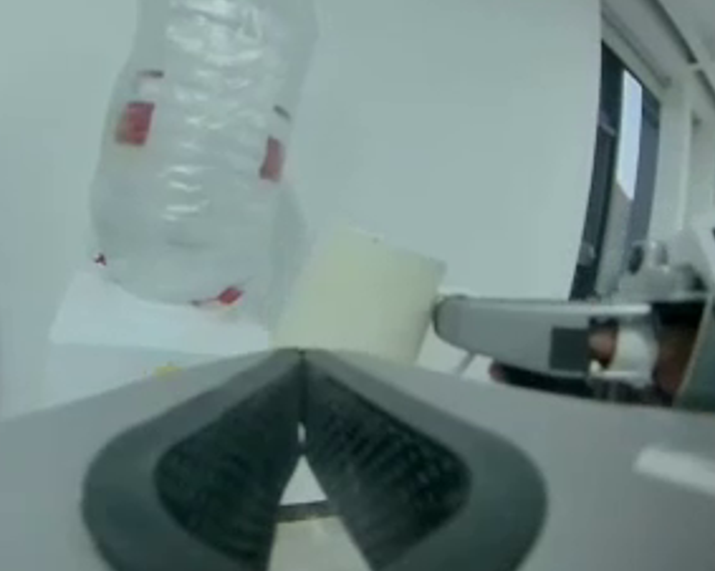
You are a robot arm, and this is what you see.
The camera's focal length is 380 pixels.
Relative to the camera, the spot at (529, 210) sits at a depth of 143.8 cm.
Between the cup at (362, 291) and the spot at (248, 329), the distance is 36.7 cm.
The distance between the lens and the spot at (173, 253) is 42.9 cm.
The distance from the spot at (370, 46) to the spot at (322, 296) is 95.1 cm.
